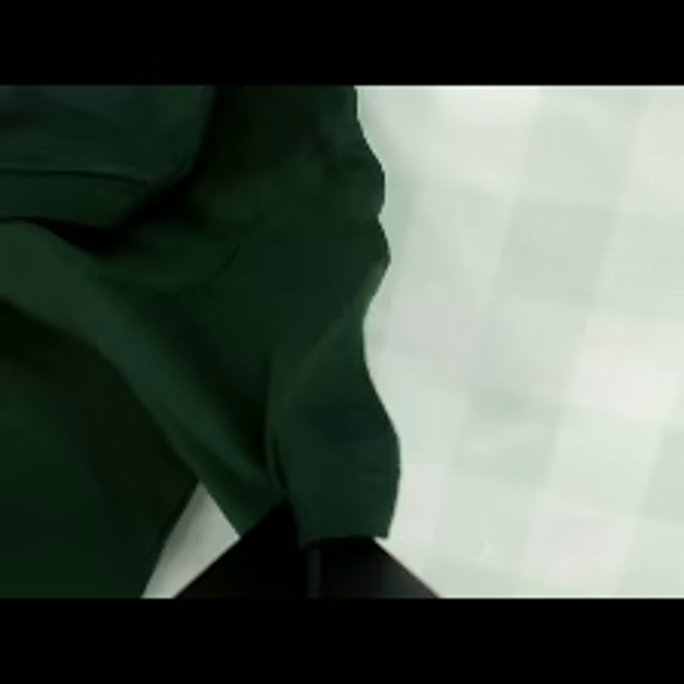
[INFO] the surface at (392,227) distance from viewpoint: 31 cm.
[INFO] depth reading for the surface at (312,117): 29 cm.
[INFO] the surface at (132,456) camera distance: 33 cm.
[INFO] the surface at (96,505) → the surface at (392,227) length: 19 cm.
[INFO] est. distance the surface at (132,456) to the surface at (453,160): 20 cm.
